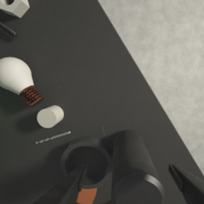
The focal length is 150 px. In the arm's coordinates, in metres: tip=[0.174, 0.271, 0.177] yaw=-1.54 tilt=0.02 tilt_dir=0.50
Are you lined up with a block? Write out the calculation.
Block: pixel (86, 196)
Spot straight below the gripper: (121, 122)
Error right in the picture ≈ -0.065 m
Error up in the picture ≈ -0.131 m
Picture right, in the arm's axes = (cos(yaw), sin(yaw)) = (cos(-1.54), sin(-1.54)) = (0.031, -1.000)
Picture up, in the arm's axes = (-sin(yaw), cos(yaw)) = (1.000, 0.031)
Move = error right * picture right + error up * picture up = -0.065 * (0.031, -1.000) + (-0.131) * (1.000, 0.031) = (-0.133, 0.061) m
New position = tip + move = (0.174, 0.271) + (-0.133, 0.061) = (0.041, 0.332) m
Distance to move = sqrt((-0.133)^2 + 0.061^2) = 0.146 m
Lined up (within 0.02 m)? 0.146 >= 0.02, so no
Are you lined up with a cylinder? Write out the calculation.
Cylinder: pixel (50, 116)
Spot straight below the gripper: (121, 122)
Error right in the picture ≈ -0.114 m
Error up in the picture ≈ 0.021 m
Picture right, in the arm's axes = (cos(yaw), sin(yaw)) = (cos(-1.54), sin(-1.54)) = (0.031, -1.000)
Picture up, in the arm's axes = (-sin(yaw), cos(yaw)) = (1.000, 0.031)
Move = error right * picture right + error up * picture up = -0.114 * (0.031, -1.000) + 0.021 * (1.000, 0.031) = (0.017, 0.115) m
New position = tip + move = (0.174, 0.271) + (0.017, 0.115) = (0.191, 0.386) m
Distance to move = sqrt(0.017^2 + 0.115^2) = 0.116 m
Lined up (within 0.02 m)? 0.116 >= 0.02, so no
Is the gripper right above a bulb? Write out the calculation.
Bulb: pixel (16, 79)
Spot straight below the gripper: (121, 122)
Error right in the picture ≈ -0.154 m
Error up in the picture ≈ 0.080 m
Picture right, in the arm's axes = (cos(yaw), sin(yaw)) = (cos(-1.54), sin(-1.54)) = (0.031, -1.000)
Picture up, in the arm's axes = (-sin(yaw), cos(yaw)) = (1.000, 0.031)
Move = error right * picture right + error up * picture up = -0.154 * (0.031, -1.000) + 0.080 * (1.000, 0.031) = (0.075, 0.156) m
New position = tip + move = (0.174, 0.271) + (0.075, 0.156) = (0.249, 0.427) m
Distance to move = sqrt(0.075^2 + 0.156^2) = 0.173 m
Lined up (within 0.02 m)? 0.173 >= 0.02, so no
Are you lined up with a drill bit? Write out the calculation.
Drill bit: pixel (54, 137)
Spot straight below the gripper: (121, 122)
Error right in the picture ≈ -0.124 m
Error up in the picture ≈ -0.025 m
Picture right, in the arm's axes = (cos(yaw), sin(yaw)) = (cos(-1.54), sin(-1.54)) = (0.031, -1.000)
Picture up, in the arm's axes = (-sin(yaw), cos(yaw)) = (1.000, 0.031)
Move = error right * picture right + error up * picture up = -0.124 * (0.031, -1.000) + (-0.025) * (1.000, 0.031) = (-0.029, 0.123) m
New position = tip + move = (0.174, 0.271) + (-0.029, 0.123) = (0.145, 0.394) m
Distance to move = sqrt((-0.029)^2 + 0.123^2) = 0.126 m
Lined up (within 0.02 m)? 0.126 >= 0.02, so no
